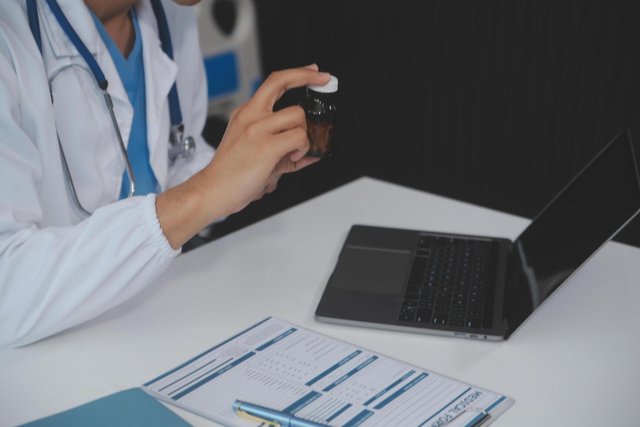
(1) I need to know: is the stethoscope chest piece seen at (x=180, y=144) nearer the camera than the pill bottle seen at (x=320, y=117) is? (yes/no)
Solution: no
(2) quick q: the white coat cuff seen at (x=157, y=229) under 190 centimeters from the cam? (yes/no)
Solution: yes
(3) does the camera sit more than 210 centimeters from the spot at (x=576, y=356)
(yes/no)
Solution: no
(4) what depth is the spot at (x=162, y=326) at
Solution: 109.7 centimeters
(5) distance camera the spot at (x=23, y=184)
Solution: 108.6 centimeters
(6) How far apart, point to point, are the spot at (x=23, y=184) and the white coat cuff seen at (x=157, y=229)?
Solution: 14.9 centimeters
